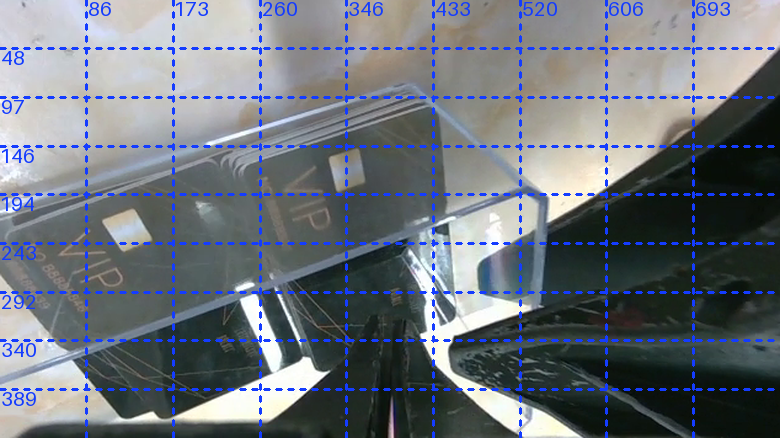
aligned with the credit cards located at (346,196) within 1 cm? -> No.
